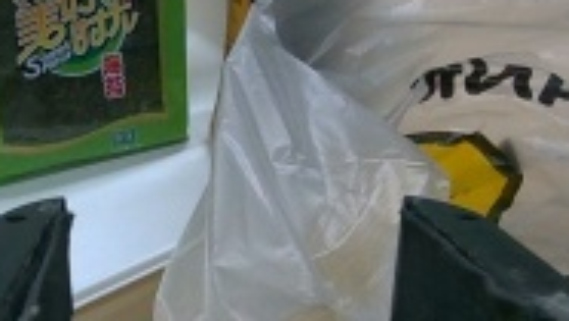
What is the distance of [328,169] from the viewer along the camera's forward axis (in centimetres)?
14.6

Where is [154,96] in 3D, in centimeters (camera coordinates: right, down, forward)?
(-6.3, -3.1, 31.8)

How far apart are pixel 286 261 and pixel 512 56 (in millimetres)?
168

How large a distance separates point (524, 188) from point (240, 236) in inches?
7.34

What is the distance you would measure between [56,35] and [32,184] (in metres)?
0.073

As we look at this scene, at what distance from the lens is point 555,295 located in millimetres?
75

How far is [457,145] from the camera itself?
0.269 meters

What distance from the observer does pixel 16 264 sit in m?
0.077

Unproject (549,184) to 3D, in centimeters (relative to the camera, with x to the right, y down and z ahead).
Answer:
(10.5, 1.1, 28.8)

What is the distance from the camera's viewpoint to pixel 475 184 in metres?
0.282

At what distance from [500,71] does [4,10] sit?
0.196 m

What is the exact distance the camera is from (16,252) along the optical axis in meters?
0.080

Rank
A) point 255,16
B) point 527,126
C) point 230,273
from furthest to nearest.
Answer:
point 527,126
point 255,16
point 230,273

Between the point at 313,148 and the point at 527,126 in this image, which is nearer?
the point at 313,148

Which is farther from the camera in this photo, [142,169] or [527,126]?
[142,169]

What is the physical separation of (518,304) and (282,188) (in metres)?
0.074

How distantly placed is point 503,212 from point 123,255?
16.3cm

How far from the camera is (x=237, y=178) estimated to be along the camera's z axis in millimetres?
147

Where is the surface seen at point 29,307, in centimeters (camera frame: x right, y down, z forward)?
(-3.1, 1.8, 7.6)

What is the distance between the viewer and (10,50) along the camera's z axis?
27.0 cm

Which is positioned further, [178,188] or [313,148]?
[178,188]

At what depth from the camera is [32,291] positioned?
7.8cm

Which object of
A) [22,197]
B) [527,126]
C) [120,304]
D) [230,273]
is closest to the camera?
[230,273]
